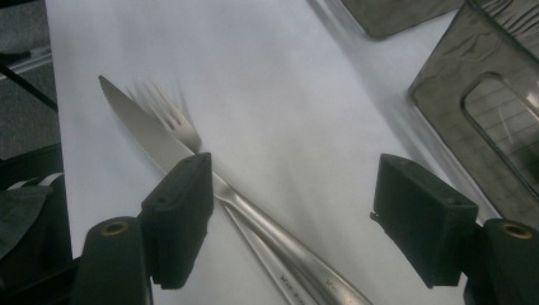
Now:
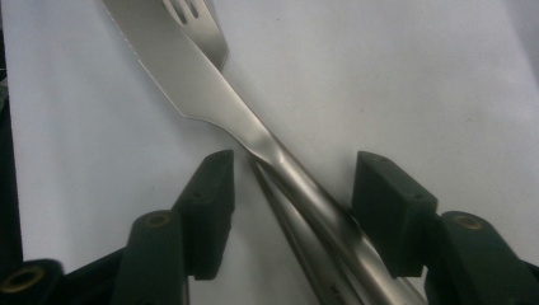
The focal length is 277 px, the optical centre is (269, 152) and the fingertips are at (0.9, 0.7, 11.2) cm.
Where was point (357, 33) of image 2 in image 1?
[279, 119]
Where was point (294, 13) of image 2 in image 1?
[239, 113]
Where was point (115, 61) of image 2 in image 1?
[131, 158]
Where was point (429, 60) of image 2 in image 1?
[324, 127]
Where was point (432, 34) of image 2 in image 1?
[324, 112]
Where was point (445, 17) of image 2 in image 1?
[330, 100]
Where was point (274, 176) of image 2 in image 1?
[239, 216]
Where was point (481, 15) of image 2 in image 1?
[350, 96]
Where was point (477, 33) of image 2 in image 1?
[350, 107]
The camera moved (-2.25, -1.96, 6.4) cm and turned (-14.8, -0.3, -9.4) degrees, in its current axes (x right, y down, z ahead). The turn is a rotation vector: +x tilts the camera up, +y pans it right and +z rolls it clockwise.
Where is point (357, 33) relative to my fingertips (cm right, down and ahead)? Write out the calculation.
In image 1: (279, 119)
Lens distortion: small
With the camera's turn undone = (279, 119) rotated by (14.8, 0.3, 9.4) degrees = (293, 45)
Disparity in x = 293 − 357 = -64 px
Pixels from centre = 293 − 269 = 24 px
Depth = (focal length × move right − pixels from centre × move ahead) ÷ disparity = (277 × (-2.25) − 24 × 6.4) ÷ (-64) = (-623.25 − 153.6) ÷ (-64) = -776.85 ÷ (-64) = 12.1 cm
Right of the camera = (x − centre x) × depth ÷ focal length = (357 − 269) × 12.1 ÷ 277 = 3.8 cm
Down from the camera = (y − centre y) × depth ÷ focal length = (33 − 152) × 12.1 ÷ 277 = -5.2 cm
Offset = (right, down, depth) − fingertips = (3.8, -5.2, 12.1) − (0.9, 0.7, 11.2) = (2.9, -5.9, 0.9) cm
Between the fingers? no
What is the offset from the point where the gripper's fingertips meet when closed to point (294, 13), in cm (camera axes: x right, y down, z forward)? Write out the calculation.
In image 1: (239, 113)
Lens distortion: small
With the camera's turn undone = (239, 113) rotated by (14.8, 0.3, 9.4) degrees = (252, 31)
Disparity in x = 252 − 294 = -42 px
Pixels from centre = 252 − 269 = -17 px
Depth = (focal length × move right − pixels from centre × move ahead) ÷ disparity = (277 × (-2.25) − (-17) × 6.4) ÷ (-42) = (-623.25 − (-108.8)) ÷ (-42) = -514.45 ÷ (-42) = 12.2 cm
Right of the camera = (x − centre x) × depth ÷ focal length = (294 − 269) × 12.2 ÷ 277 = 1.1 cm
Down from the camera = (y − centre y) × depth ÷ focal length = (13 − 152) × 12.2 ÷ 277 = -6.1 cm
Offset = (right, down, depth) − fingertips = (1.1, -6.1, 12.2) − (0.9, 0.7, 11.2) = (0.2, -6.8, 1.0) cm
Between the fingers? no
